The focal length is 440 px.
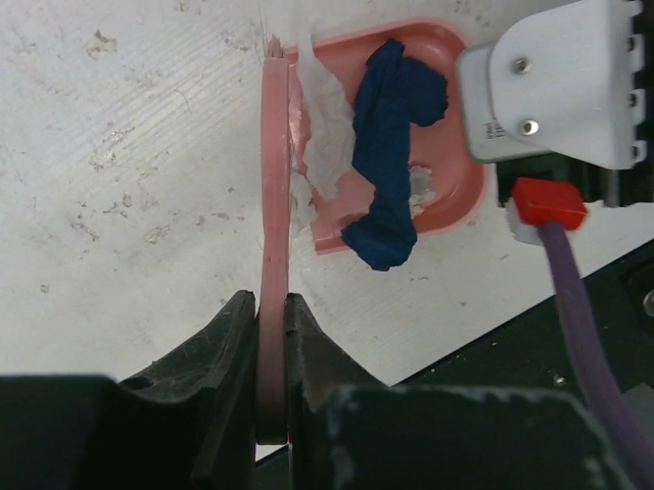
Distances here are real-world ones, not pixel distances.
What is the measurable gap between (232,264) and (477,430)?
1.051 feet

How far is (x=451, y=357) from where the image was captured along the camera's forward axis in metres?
0.399

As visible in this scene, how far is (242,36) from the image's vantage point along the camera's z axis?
0.954 feet

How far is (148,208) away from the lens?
0.318 metres

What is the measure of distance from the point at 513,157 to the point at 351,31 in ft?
0.604

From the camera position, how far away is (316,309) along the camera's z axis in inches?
14.34

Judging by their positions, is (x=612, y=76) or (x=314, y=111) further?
(x=314, y=111)

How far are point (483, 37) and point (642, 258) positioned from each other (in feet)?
0.764

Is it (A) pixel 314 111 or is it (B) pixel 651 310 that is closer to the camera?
(A) pixel 314 111

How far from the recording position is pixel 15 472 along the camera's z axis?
1.13 inches

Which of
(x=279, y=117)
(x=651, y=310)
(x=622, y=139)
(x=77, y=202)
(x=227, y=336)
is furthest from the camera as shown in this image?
(x=651, y=310)

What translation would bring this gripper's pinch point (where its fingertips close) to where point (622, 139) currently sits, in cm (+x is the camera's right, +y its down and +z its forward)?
(12.1, -5.5, 1.5)

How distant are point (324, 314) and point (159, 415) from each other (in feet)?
1.072

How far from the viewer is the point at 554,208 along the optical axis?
0.461 feet

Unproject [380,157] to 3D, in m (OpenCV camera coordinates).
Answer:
(0.035, -0.059, 0.305)

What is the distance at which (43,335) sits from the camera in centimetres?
33.7

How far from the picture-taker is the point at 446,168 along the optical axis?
339 millimetres

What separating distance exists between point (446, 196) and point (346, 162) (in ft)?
0.266

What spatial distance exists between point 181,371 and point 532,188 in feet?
0.407

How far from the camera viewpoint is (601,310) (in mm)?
403

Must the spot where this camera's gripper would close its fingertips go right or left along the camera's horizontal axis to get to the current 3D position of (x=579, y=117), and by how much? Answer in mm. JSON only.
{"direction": "right", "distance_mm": 100}

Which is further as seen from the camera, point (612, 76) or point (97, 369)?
point (97, 369)

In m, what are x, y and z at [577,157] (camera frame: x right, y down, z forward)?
(0.082, -0.029, 0.154)

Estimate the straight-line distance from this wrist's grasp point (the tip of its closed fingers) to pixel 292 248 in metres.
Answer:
0.197

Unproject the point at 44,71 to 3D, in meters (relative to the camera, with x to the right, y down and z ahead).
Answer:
(-0.189, -0.116, 0.279)

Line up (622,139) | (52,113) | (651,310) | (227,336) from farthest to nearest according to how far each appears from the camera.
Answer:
(651,310) > (52,113) > (622,139) > (227,336)

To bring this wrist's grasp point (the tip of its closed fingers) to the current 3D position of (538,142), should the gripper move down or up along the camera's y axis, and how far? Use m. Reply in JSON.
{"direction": "up", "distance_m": 0.053}
